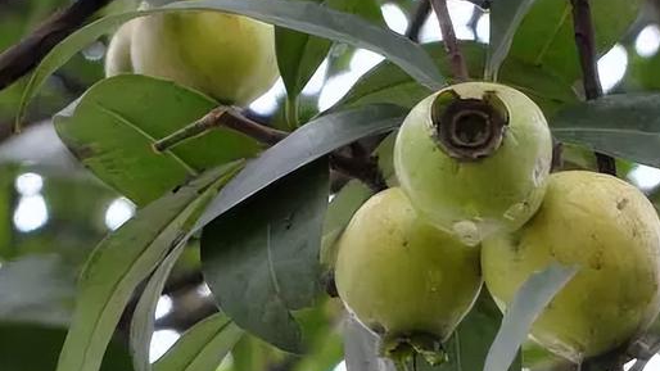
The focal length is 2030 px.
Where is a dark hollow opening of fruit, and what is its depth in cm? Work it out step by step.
Location: (470, 125)
Edge pixels: (433, 118), (505, 129)
Size in pixels = √((505 − 433)² + (129 − 118)²) = 73 px
Physical size ≈ 1.6 cm
Distance = focal length × physical size / size in pixels = 2030 × 1.6 / 73 = 44.5 cm
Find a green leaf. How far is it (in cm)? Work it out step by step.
Location: (265, 14)
Edge pixels: (41, 60), (419, 45)
Size in pixels = √((419 − 41)² + (60 − 45)²) = 378 px
Physical size ≈ 9.5 cm
Distance = focal length × physical size / size in pixels = 2030 × 9.5 / 378 = 51.0 cm
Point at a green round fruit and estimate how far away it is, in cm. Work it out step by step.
Location: (600, 258)
Edge pixels: (583, 172), (591, 356)
Size in pixels = √((591 − 583)² + (356 − 172)²) = 184 px
Physical size ≈ 4.3 cm
Distance = focal length × physical size / size in pixels = 2030 × 4.3 / 184 = 47.4 cm
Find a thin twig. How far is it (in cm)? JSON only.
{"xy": [586, 44], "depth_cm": 57.0}
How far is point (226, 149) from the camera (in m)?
0.56
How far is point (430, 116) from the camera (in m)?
0.46
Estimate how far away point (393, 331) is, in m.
0.50
